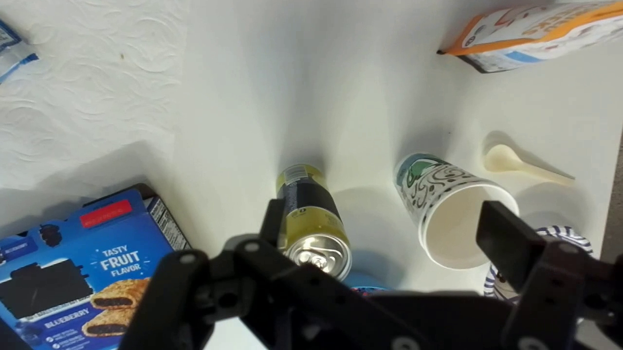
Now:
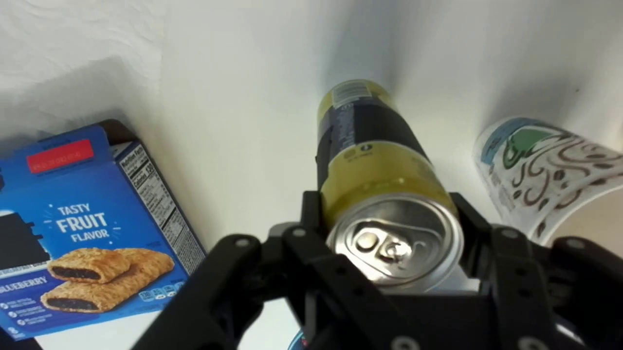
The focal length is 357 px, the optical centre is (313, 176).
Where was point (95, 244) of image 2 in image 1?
[129, 276]
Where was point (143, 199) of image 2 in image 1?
[166, 237]
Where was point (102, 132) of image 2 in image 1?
[137, 192]
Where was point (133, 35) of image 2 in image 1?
[154, 125]
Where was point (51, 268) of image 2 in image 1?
[93, 300]
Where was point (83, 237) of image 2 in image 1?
[121, 272]
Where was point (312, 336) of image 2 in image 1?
on the gripper
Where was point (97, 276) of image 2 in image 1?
[130, 302]
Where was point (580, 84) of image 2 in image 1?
[450, 128]
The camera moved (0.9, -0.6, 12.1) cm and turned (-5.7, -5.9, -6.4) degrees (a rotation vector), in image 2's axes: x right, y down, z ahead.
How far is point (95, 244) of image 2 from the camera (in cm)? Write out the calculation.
In image 1: (129, 276)
Lens distortion: small
With the camera's turn undone = (129, 276) rotated by (5.7, 5.9, 6.4) degrees = (169, 217)
Disparity in x = 169 - 95 = 74 px
Pixels from centre = 169 - 313 = -144 px
Depth = (focal length * move right - pixels from centre * move ahead) / disparity = (357 * 0.9 - (-144) * 12.1) / 74 = (321.3 - (-1742.4)) / 74 = 2063.7 / 74 = 27.9 cm
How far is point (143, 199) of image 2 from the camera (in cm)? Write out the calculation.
In image 1: (166, 237)
Lens distortion: small
With the camera's turn undone = (166, 237) rotated by (5.7, 5.9, 6.4) degrees = (205, 186)
Disparity in x = 205 - 143 = 62 px
Pixels from centre = 205 - 313 = -108 px
Depth = (focal length * move right - pixels from centre * move ahead) / disparity = (357 * 0.9 - (-108) * 12.1) / 62 = (321.3 - (-1306.8)) / 62 = 1628.1 / 62 = 26.3 cm
